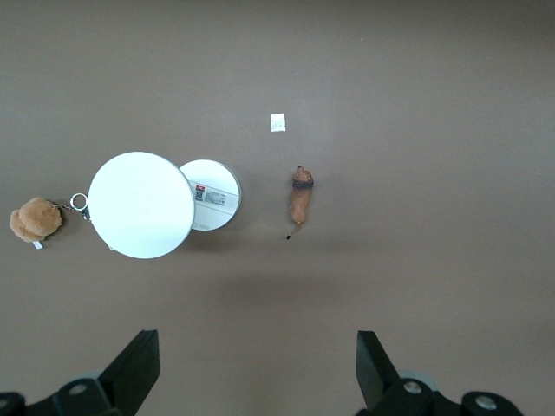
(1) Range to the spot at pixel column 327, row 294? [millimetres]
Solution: Looks like 607 mm.
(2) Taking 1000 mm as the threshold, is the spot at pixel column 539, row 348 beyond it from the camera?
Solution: no
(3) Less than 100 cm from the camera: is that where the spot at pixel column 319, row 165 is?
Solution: yes
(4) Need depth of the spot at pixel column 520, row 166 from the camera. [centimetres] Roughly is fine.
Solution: About 58 cm.
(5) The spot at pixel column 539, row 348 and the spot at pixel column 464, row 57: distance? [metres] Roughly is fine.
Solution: ~0.55 m
